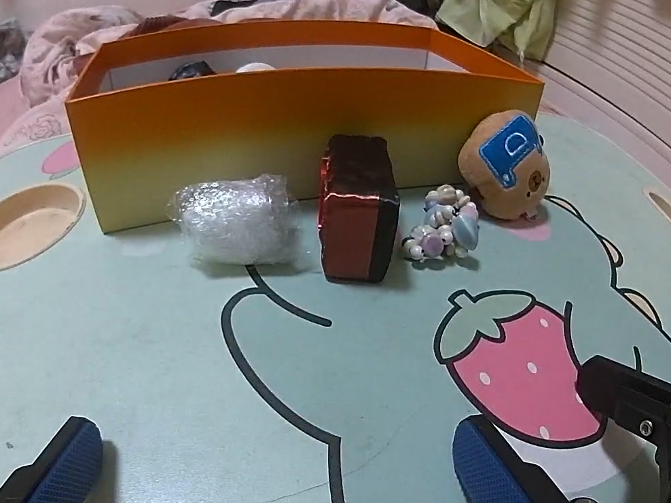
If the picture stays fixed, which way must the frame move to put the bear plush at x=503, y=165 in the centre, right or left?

right

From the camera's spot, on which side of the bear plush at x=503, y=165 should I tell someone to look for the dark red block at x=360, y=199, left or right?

left

